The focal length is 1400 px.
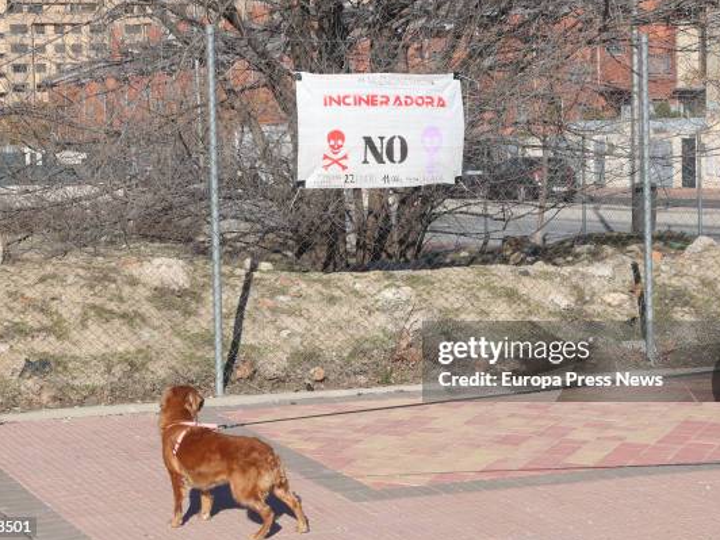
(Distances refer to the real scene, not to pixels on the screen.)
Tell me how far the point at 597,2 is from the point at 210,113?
4.89 metres

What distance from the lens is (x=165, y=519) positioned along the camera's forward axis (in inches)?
287

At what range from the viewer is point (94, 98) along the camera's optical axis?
43.4ft

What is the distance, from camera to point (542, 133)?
44.6 feet

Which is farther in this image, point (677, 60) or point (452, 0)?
point (677, 60)

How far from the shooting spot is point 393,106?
11307 millimetres

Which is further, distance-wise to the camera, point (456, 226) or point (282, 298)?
point (456, 226)

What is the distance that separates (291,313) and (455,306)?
149 centimetres

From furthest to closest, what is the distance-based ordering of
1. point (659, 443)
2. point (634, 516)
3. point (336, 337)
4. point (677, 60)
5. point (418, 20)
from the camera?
point (677, 60) > point (418, 20) > point (336, 337) > point (659, 443) > point (634, 516)

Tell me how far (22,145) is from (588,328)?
17.9 ft

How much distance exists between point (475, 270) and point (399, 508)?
569cm

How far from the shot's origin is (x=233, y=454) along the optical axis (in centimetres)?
671

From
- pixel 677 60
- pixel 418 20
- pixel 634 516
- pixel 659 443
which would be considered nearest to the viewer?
pixel 634 516

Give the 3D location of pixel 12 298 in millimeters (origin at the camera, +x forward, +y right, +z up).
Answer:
(11234, -2782, -228)

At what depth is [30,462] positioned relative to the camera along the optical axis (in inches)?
340

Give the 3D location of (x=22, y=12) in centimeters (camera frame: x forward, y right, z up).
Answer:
(1401, -337, 257)

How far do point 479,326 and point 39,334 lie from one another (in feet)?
12.4

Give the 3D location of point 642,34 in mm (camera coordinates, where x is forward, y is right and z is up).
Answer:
(12725, 2552, 2129)

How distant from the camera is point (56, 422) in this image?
983 centimetres

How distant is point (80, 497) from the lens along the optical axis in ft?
25.5

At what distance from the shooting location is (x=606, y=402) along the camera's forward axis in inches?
413

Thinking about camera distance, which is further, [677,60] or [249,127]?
[677,60]

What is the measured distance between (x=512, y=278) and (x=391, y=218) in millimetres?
1657
